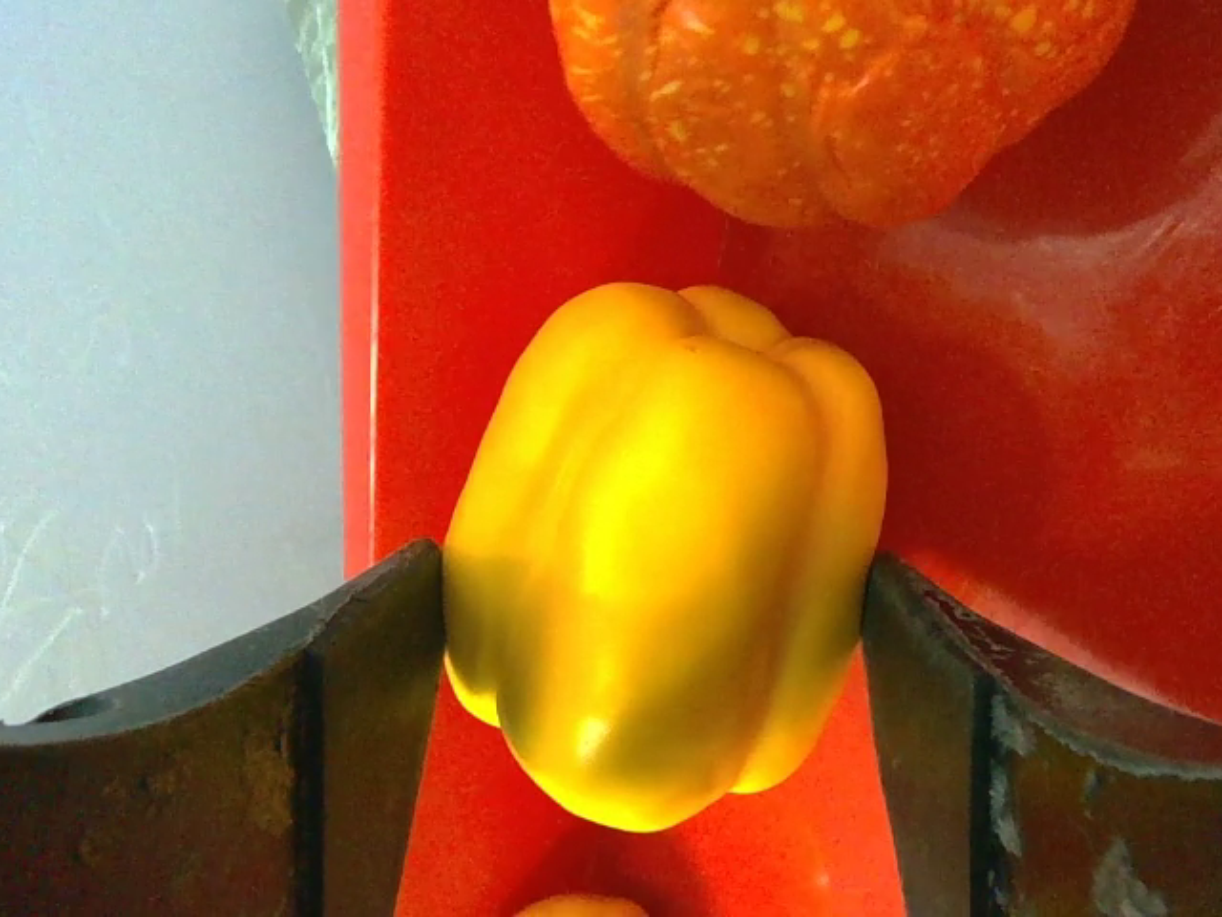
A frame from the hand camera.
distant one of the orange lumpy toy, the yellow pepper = The yellow pepper.
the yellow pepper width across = 66 mm.
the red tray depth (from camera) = 127 mm.
